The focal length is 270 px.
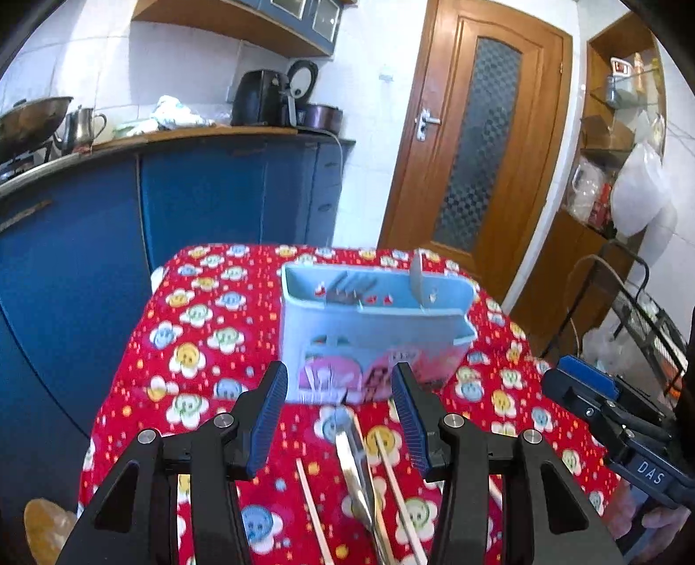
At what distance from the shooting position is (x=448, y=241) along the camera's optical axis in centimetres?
147.2

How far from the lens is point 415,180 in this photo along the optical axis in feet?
4.48

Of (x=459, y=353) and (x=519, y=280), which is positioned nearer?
(x=459, y=353)

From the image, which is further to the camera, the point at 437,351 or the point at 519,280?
the point at 519,280

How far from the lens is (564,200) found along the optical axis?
1.00 meters

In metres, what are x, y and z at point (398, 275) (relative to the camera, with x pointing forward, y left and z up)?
(0.254, -0.048, 0.007)

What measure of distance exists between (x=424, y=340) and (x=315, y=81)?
64.60 inches

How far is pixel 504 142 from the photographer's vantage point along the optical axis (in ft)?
3.68

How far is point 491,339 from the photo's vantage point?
35.9cm

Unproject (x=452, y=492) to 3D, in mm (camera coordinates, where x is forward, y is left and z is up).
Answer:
(47, -26, -50)

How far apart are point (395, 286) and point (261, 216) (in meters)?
0.78

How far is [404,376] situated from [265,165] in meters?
0.88

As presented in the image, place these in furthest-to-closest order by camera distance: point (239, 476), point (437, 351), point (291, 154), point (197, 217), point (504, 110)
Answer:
point (504, 110)
point (291, 154)
point (197, 217)
point (437, 351)
point (239, 476)

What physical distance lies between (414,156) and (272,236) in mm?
857

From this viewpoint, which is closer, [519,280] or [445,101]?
[445,101]

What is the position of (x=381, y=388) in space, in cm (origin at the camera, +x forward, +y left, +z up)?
(23.7, -3.2, -9.7)

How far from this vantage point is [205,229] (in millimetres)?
664

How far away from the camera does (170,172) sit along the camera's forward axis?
18.91 inches

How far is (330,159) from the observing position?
1.26 meters

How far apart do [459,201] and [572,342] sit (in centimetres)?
96.8

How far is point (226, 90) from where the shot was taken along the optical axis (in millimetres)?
989

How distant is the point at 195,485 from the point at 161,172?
2.058 feet

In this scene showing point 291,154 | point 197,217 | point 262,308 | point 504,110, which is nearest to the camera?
point 262,308
